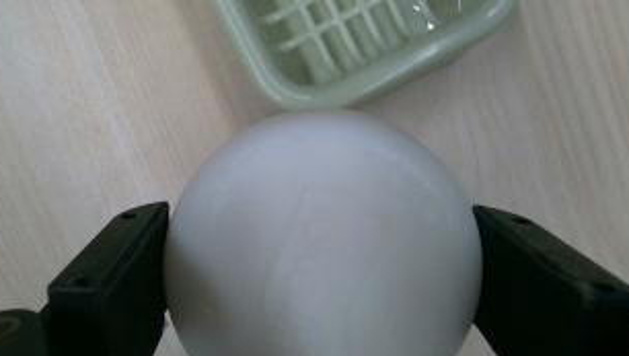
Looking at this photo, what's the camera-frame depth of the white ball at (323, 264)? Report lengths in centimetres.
approx. 7.2 cm

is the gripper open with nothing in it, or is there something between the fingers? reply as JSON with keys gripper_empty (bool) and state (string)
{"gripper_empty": false, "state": "something between the fingers"}

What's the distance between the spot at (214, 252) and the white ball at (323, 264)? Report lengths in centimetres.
approx. 1.8 cm

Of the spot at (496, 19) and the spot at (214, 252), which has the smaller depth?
the spot at (214, 252)

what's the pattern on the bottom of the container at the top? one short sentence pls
It has a grid of crossing ribs.

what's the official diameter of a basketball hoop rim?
18 inches (about 45.7 cm)

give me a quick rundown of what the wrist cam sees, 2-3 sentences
A big smooth whitish round object sits between two black gripper fingers, filling the lower middle of the view. Behind it is part of a pale green plastic container with rounded corners. Everything is over a light wood-grain surface.

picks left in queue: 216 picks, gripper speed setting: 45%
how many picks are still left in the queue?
216 picks

